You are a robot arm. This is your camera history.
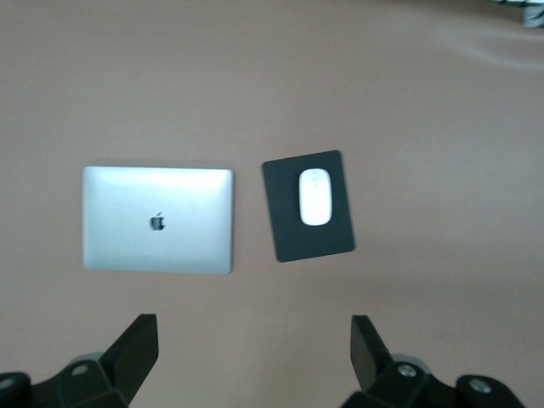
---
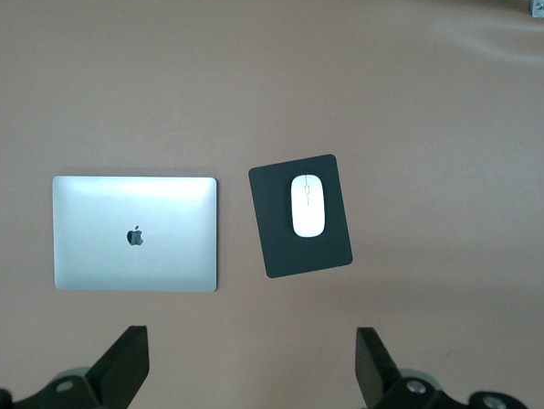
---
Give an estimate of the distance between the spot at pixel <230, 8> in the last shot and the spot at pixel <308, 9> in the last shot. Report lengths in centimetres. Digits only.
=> 14.4
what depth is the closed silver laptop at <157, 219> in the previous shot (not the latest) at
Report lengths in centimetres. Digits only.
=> 66.8
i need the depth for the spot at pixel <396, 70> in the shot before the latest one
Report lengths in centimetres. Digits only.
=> 65.9
